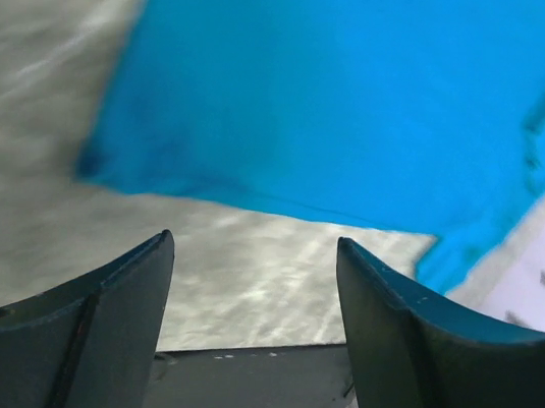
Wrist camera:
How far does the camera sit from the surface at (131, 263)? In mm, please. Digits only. 111
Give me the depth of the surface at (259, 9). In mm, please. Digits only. 158
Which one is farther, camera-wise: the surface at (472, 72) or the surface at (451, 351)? surface at (472, 72)
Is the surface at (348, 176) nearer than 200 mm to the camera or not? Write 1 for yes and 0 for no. 0
